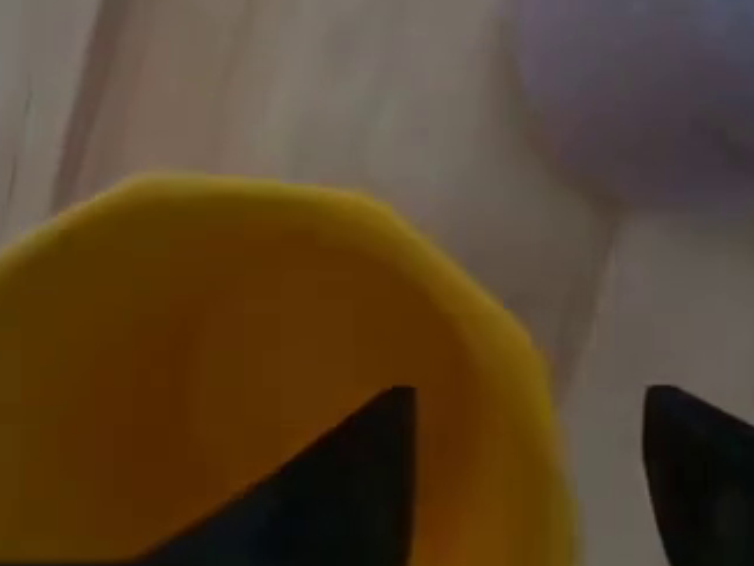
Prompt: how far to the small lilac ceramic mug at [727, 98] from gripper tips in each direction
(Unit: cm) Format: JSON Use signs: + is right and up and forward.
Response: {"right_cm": 2, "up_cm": 5, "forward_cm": 0}

